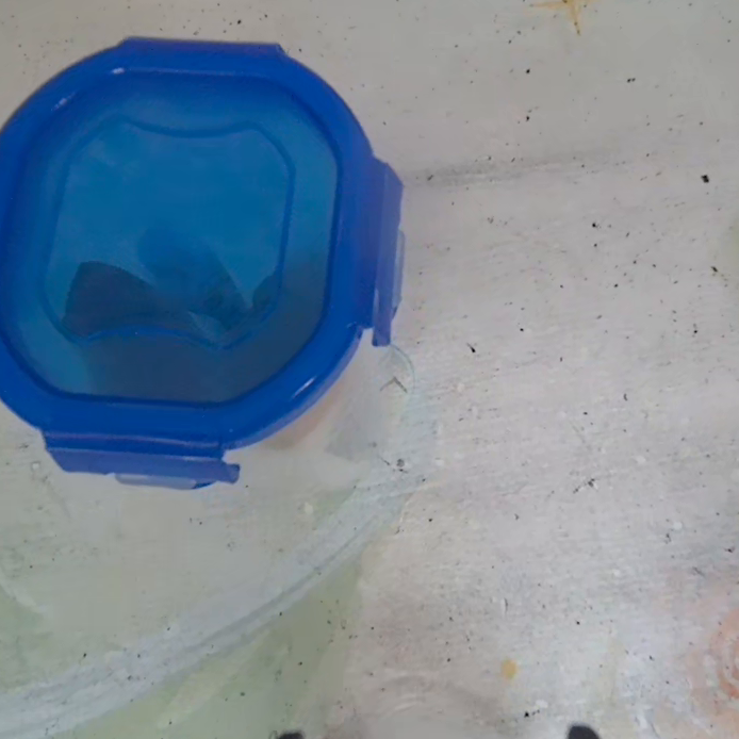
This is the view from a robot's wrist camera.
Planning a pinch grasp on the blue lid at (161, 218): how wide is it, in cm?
8.4 centimeters wide.
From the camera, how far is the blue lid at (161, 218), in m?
Estimated at 0.144 meters.
